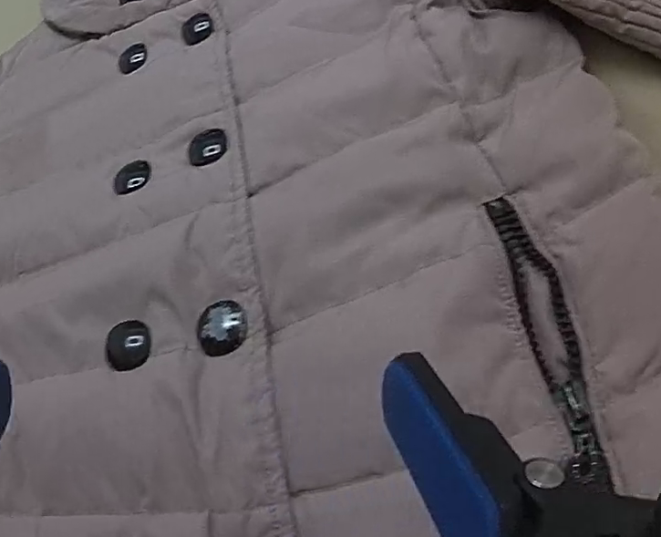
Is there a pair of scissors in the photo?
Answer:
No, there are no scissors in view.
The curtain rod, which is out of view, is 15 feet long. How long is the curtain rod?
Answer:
15 feet
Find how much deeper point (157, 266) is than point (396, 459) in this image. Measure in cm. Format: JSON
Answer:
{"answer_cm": 6.9}
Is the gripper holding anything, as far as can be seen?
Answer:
No, the gripper doesn't appear to be holding anything.
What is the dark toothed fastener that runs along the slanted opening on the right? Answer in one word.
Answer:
Zipper
